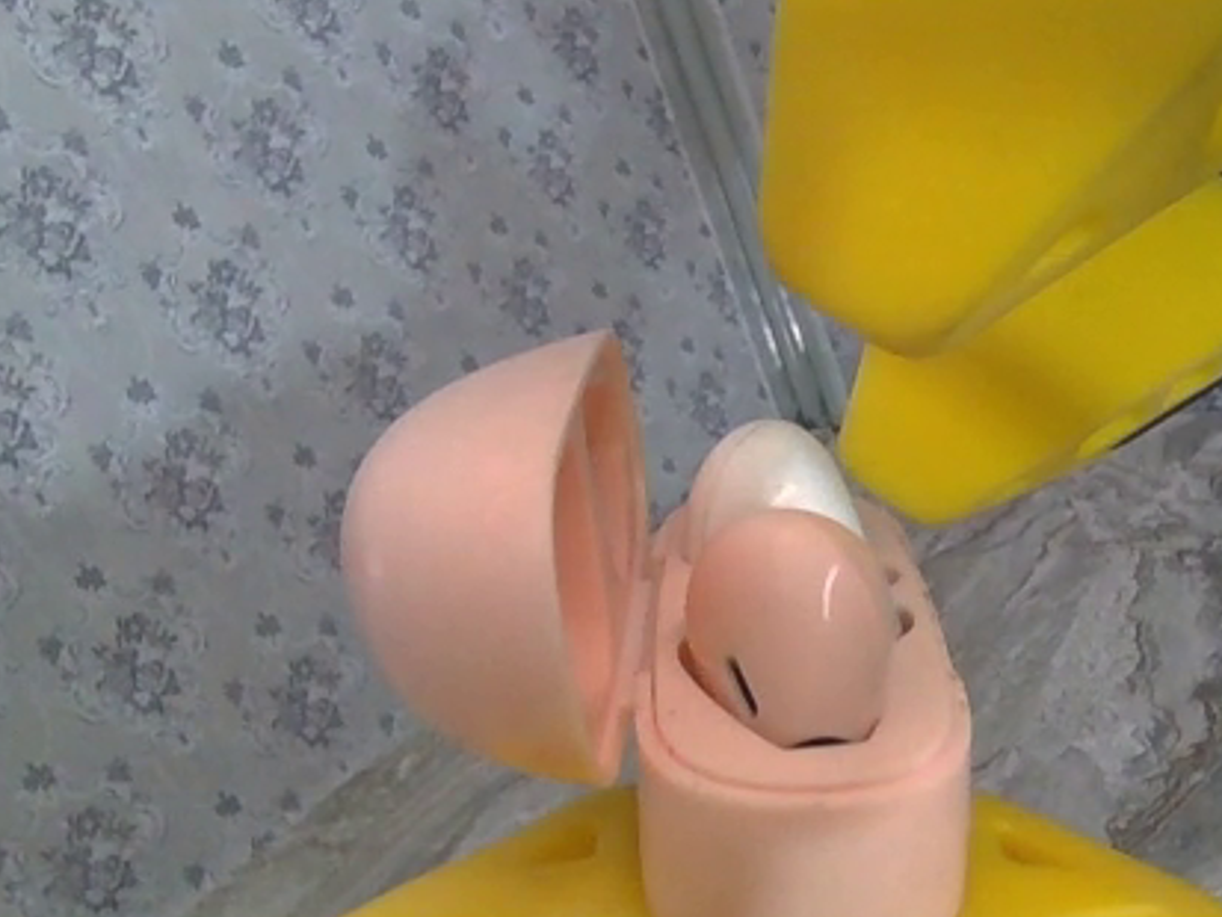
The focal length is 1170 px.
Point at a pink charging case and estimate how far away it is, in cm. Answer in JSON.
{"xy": [516, 590], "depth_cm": 6.7}
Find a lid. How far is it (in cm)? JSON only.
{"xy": [498, 507], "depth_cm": 6.9}
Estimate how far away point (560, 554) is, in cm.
7.2
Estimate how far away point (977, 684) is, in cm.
47.9
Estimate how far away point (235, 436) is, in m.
0.569
